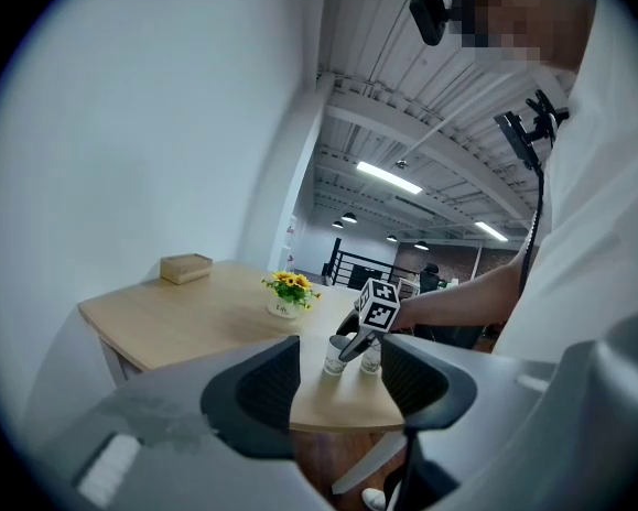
Question: The spot at (x=401, y=397) — depth?
Answer: 0.08 m

Question: How far is the spot at (x=317, y=173) beyond the spot at (x=222, y=184) as seen from the camera?
Answer: 3.37 m

Question: Please estimate how far the spot at (x=418, y=188) lies from the spot at (x=401, y=397).
Answer: 3.01 m

Question: i need the depth for the spot at (x=253, y=246)
Answer: 1.48 m

Question: How far into the scene is the spot at (x=418, y=188), counting from the camera?
Answer: 2.34 m

Question: Estimate depth: the spot at (x=469, y=250).
Answer: 3.96 m

